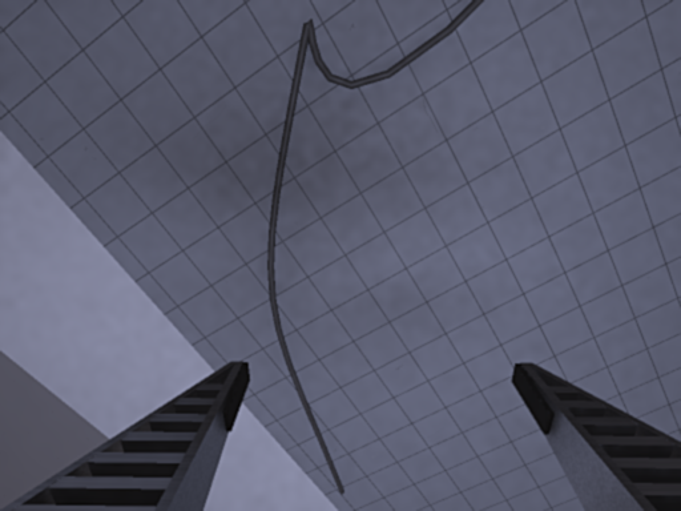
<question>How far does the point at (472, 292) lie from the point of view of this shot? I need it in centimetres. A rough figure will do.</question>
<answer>Its depth is about 23 centimetres.</answer>
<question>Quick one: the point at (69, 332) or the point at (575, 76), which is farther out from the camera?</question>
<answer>The point at (69, 332), by depth.</answer>
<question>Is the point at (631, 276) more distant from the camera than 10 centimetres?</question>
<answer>yes</answer>
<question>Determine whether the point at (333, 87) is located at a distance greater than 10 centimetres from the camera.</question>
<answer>yes</answer>
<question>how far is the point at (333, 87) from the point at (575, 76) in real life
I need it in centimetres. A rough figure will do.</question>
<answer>Just about 13 centimetres.</answer>
